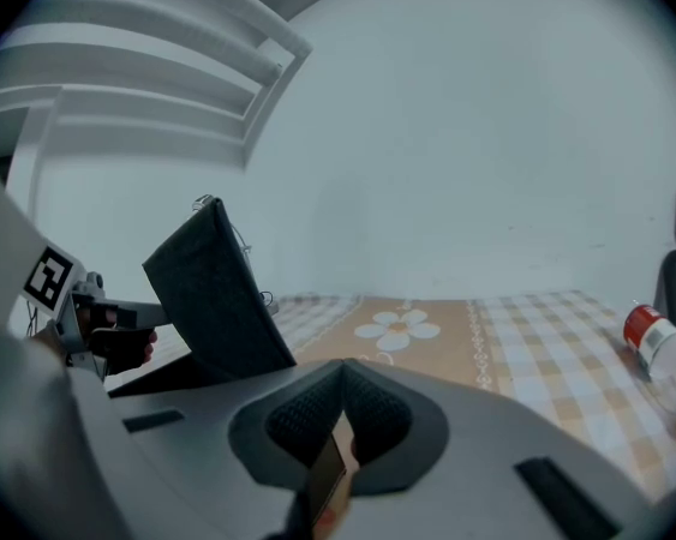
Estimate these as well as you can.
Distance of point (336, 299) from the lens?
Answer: approx. 61.7 cm
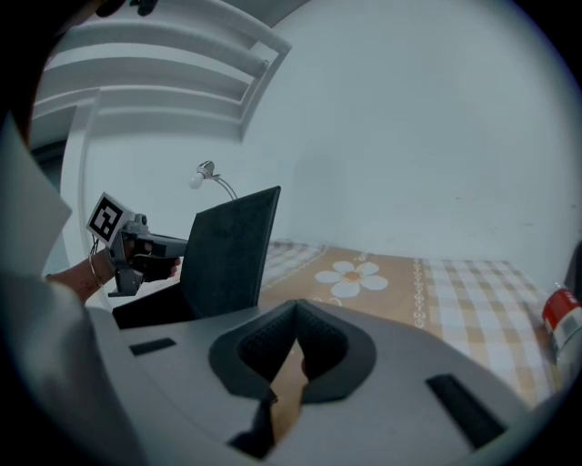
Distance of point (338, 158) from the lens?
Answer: approx. 44.9 cm
